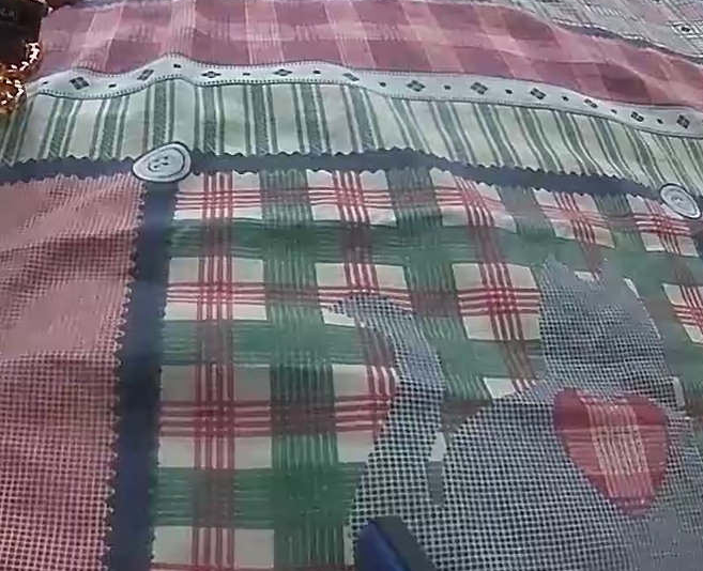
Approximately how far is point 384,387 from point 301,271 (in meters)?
0.06

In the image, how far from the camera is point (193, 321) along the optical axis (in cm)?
20.2

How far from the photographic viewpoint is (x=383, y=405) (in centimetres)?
19.3

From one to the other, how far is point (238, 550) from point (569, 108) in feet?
0.91

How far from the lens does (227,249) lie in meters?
0.23

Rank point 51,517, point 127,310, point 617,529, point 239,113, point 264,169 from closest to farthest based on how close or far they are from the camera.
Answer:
1. point 51,517
2. point 617,529
3. point 127,310
4. point 264,169
5. point 239,113

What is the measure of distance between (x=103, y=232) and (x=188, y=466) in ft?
0.32

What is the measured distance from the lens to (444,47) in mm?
347

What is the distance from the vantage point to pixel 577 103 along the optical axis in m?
0.33

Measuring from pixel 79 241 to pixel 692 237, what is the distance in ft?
0.88

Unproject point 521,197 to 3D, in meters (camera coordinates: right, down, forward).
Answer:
(0.074, -0.038, 0.275)

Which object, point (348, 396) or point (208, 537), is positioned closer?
point (208, 537)

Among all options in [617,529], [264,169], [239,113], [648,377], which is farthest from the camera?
[239,113]

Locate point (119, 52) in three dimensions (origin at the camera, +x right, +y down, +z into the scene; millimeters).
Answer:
(-111, -121, 305)

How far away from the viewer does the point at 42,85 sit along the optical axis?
0.912 ft

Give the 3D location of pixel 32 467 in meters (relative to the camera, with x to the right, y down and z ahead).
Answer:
(-0.088, 0.052, 0.163)

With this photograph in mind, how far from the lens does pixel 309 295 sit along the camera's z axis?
0.731 feet

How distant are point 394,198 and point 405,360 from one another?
78 millimetres

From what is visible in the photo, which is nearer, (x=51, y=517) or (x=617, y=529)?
(x=51, y=517)

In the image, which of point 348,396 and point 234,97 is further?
point 234,97

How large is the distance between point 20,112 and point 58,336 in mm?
134

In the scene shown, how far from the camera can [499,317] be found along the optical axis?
0.753 ft

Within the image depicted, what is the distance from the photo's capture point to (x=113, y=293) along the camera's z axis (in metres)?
0.21
